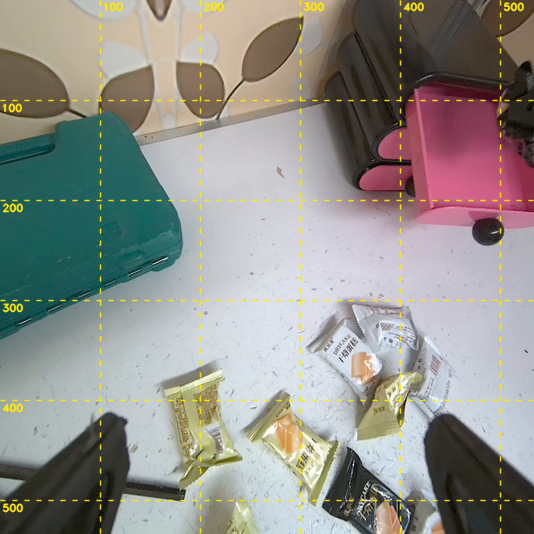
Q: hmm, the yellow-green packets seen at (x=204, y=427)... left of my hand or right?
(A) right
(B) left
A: (B) left
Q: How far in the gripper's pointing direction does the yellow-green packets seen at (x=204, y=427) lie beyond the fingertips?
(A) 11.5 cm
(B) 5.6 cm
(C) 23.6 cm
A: (A) 11.5 cm
